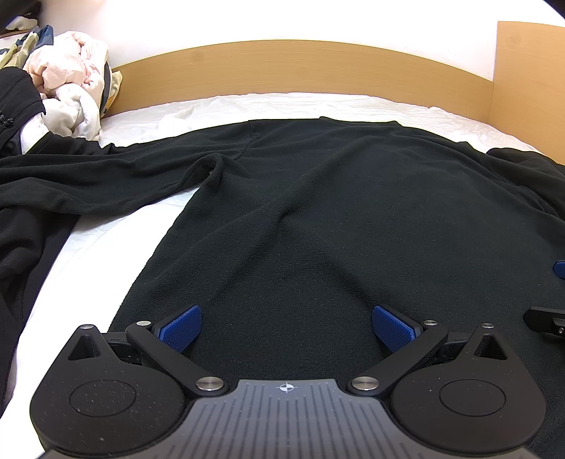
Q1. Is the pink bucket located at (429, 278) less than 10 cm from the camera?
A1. not in this picture

Q2. The point at (299, 115) and the point at (337, 313): distance?
A2. 54.1 cm

Q3. Compute the depth of the point at (265, 394) in camera coordinates.
A3. 5.7 cm

